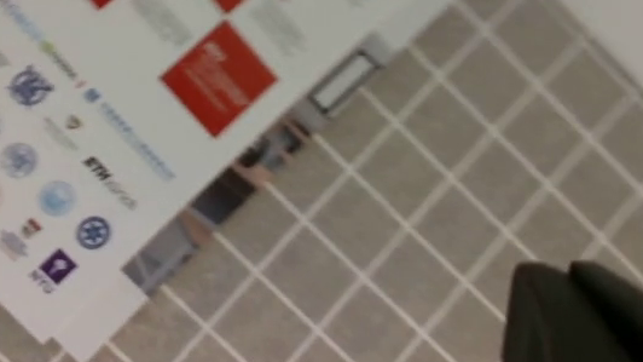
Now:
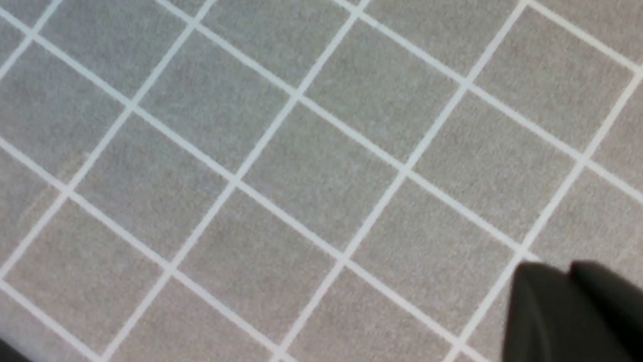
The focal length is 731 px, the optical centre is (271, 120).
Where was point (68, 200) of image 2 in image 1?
out of view
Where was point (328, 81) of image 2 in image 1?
out of view
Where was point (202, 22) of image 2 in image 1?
out of view
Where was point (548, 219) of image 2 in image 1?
out of view
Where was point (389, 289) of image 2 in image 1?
out of view
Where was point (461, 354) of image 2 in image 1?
out of view
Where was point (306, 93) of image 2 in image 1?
out of view
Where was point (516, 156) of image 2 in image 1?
out of view
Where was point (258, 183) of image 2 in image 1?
out of view
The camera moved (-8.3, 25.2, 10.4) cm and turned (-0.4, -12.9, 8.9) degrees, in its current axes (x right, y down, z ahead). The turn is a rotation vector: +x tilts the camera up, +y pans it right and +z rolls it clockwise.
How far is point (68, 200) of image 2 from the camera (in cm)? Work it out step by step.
Same point in image 1: out of view, so can't triangulate
Depth ≈ 27.5 cm
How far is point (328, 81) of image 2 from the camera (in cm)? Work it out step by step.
Same point in image 1: out of view, so can't triangulate
Depth ≈ 27.9 cm
